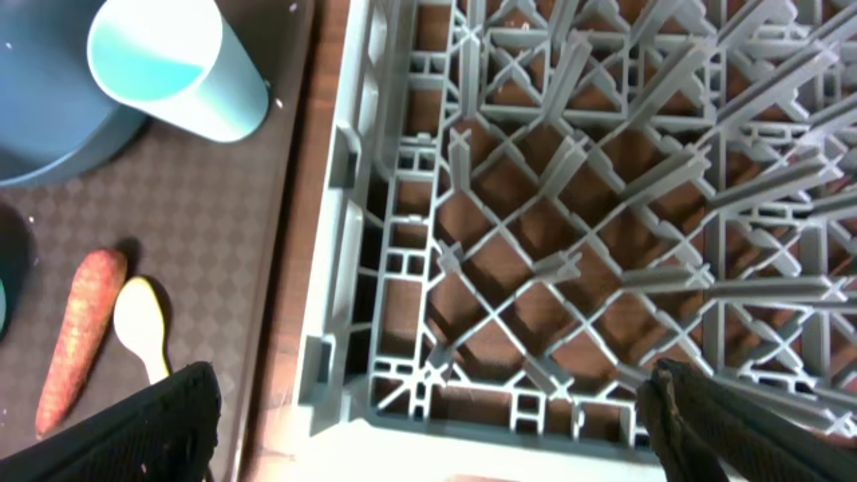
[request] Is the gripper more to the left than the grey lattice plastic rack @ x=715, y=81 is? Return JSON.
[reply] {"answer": true}
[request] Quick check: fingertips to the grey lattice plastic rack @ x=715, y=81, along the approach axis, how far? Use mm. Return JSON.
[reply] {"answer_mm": 223}
